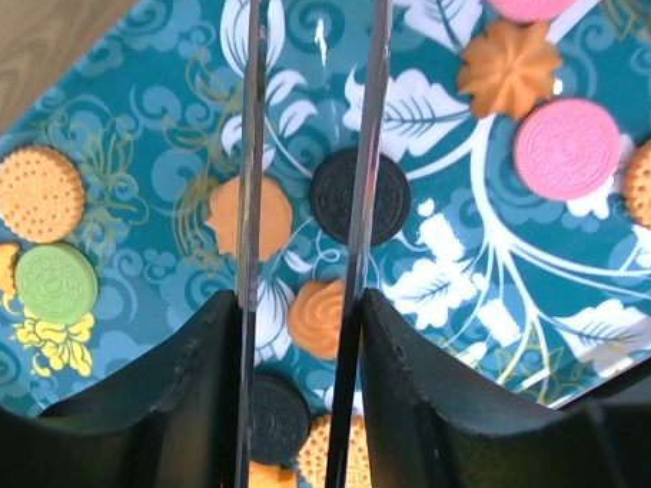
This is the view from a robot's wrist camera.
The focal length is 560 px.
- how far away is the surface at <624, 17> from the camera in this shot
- That's 23.8 centimetres.
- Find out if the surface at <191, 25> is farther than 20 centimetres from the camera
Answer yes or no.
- Yes.
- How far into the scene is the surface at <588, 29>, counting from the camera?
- Its depth is about 24.0 centimetres.
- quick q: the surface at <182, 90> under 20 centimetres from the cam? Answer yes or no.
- No.
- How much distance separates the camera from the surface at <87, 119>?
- Looks like 27.3 centimetres.
